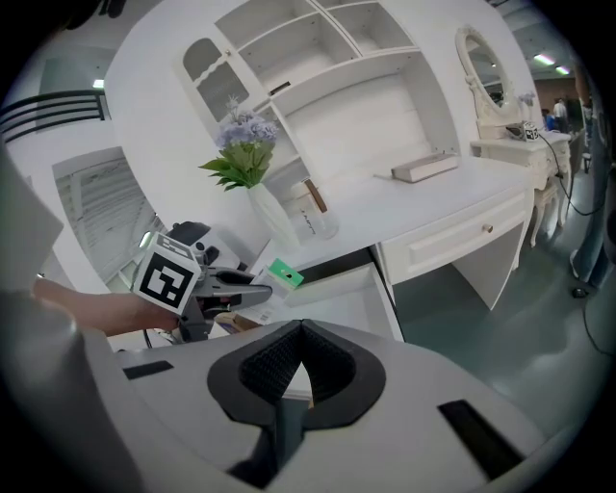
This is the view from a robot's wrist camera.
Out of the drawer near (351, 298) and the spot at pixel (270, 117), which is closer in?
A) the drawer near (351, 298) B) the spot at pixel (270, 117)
A
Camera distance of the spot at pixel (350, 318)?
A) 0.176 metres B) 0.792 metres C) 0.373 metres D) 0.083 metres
C
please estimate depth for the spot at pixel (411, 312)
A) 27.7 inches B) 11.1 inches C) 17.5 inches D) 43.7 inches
A
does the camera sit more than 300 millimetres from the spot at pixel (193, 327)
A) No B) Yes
A
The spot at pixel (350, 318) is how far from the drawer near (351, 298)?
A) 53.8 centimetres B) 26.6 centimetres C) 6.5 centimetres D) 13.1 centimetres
C
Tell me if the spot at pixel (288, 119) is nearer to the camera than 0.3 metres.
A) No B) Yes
A
